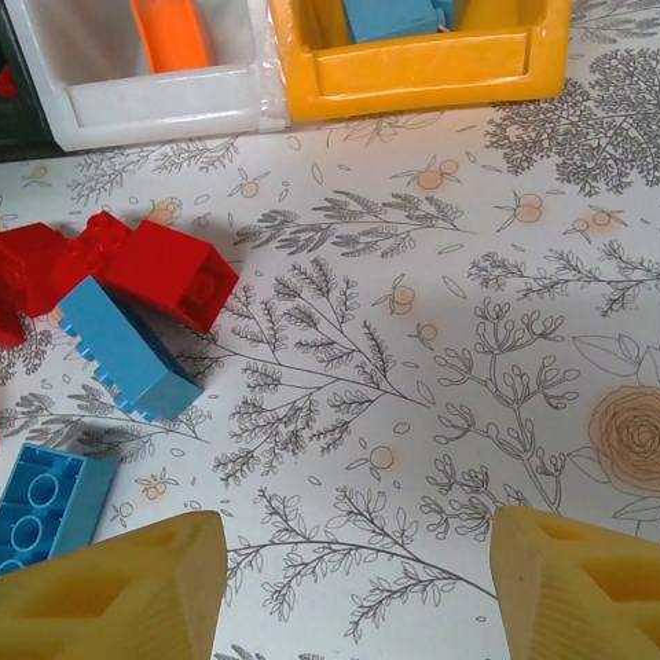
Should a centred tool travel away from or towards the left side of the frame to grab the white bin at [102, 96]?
towards
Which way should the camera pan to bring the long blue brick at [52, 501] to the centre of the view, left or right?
left
